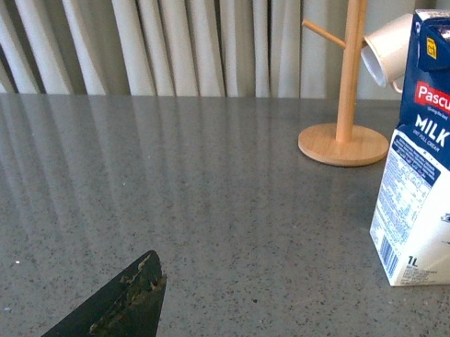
<question>Please say if the wooden mug tree seen at (x=346, y=141) is on the left or right of the tool.</question>
<answer>right</answer>
<question>In the direction the gripper is pointing, how far off is the wooden mug tree seen at (x=346, y=141) (inches)? Just the number.</question>
<answer>15.7</answer>
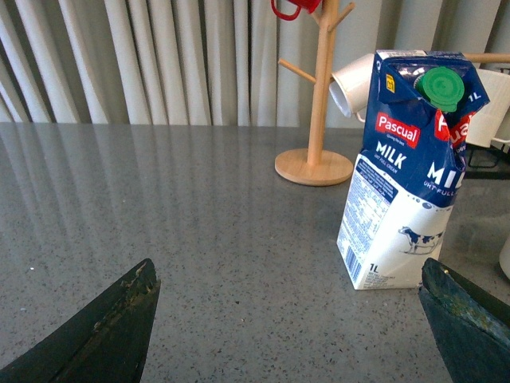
<question>Please say if the wooden mug tree seen at (x=319, y=96) is on the left or right of the tool.</question>
<answer>right</answer>
<question>In the direction the gripper is pointing, how far off is the wooden mug tree seen at (x=319, y=96) (inches)? Just the number.</question>
<answer>15.6</answer>
